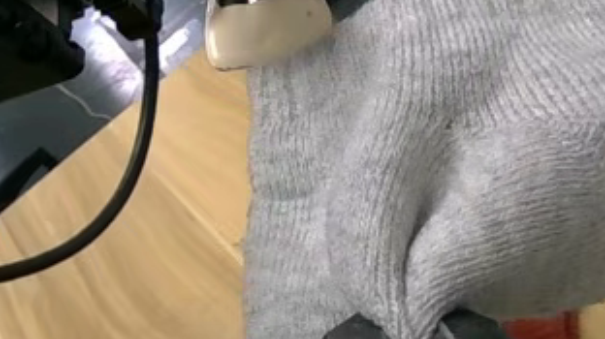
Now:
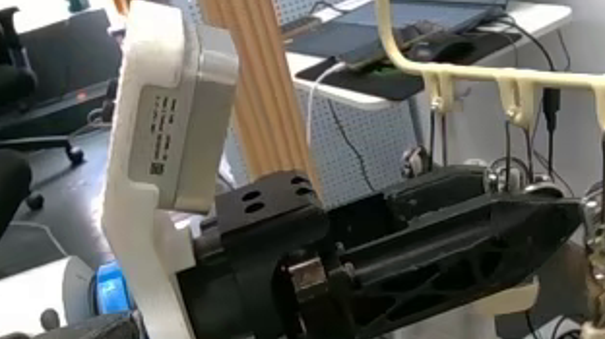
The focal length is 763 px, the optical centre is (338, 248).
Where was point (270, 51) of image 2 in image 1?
out of view
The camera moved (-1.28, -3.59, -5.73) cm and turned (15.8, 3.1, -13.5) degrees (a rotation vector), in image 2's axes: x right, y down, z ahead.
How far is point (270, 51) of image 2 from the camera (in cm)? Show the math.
In image 1: out of view, so can't triangulate
Depth ≈ 46.5 cm
